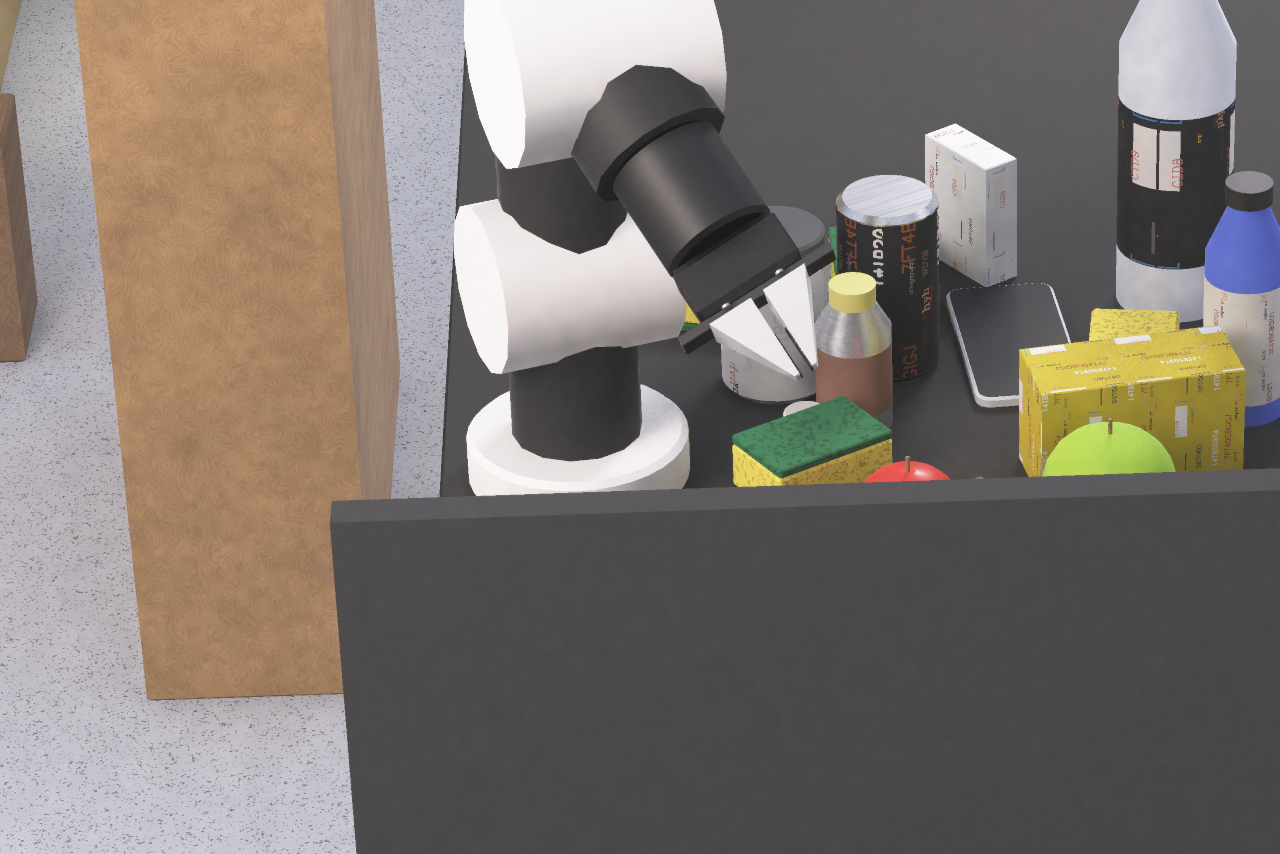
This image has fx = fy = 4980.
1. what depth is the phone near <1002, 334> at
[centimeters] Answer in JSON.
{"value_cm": 327}
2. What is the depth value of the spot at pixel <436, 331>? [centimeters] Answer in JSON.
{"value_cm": 517}
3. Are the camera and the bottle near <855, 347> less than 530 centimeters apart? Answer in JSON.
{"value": true}
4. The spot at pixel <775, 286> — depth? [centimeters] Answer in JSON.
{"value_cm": 267}
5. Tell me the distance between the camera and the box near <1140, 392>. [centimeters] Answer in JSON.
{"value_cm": 307}
